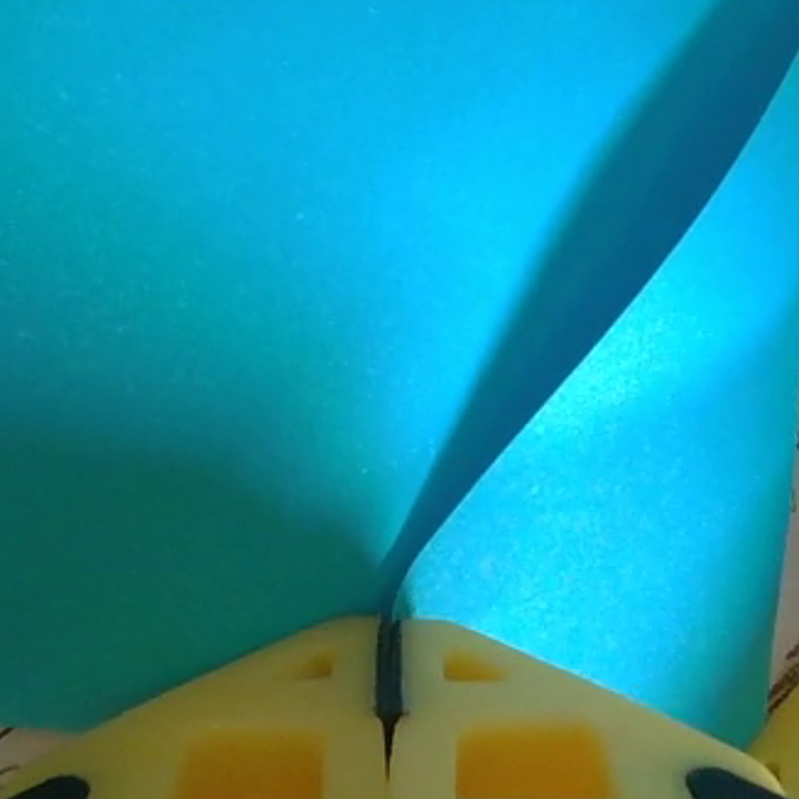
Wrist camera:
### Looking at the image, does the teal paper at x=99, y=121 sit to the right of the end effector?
no

